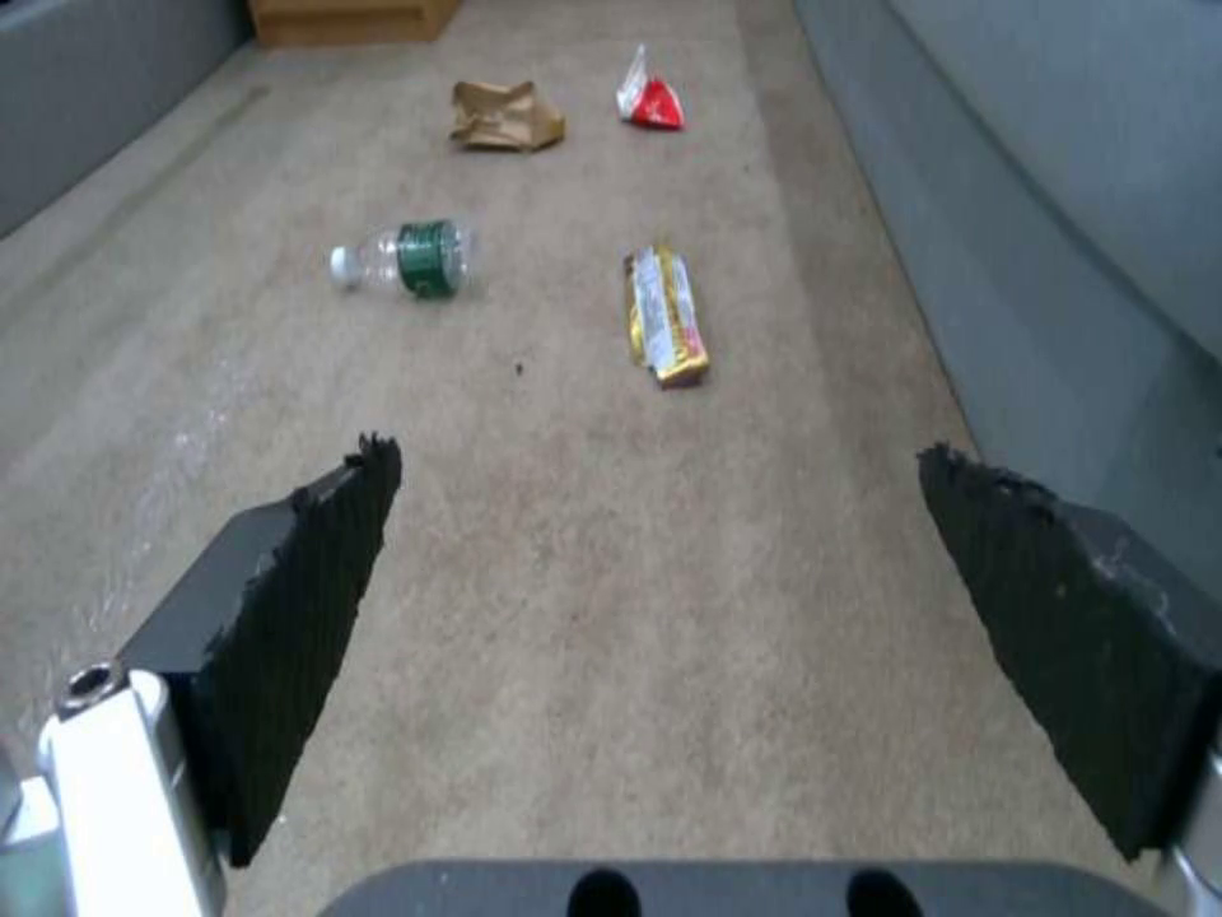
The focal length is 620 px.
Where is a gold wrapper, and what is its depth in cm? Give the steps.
Location: (666, 313)
Opposite edges: (627, 324), (695, 307)
Apparent size = √((695 - 627)² + (324 - 307)²) = 70 px
True size ≈ 7.4 cm
Depth = focal length · true size / apparent size = 620 · 7.4 / 70 = 65.5 cm
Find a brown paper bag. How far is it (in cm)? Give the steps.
Location: (505, 115)
Opposite edges: (455, 117), (563, 117)
Apparent size = 563 - 455 = 108 px
True size ≈ 17.0 cm
Depth = focal length · true size / apparent size = 620 · 17.0 / 108 = 97.6 cm
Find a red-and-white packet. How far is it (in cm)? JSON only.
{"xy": [647, 99], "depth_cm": 101.3}
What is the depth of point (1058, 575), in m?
0.088
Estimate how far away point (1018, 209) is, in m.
0.475
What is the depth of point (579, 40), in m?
1.342
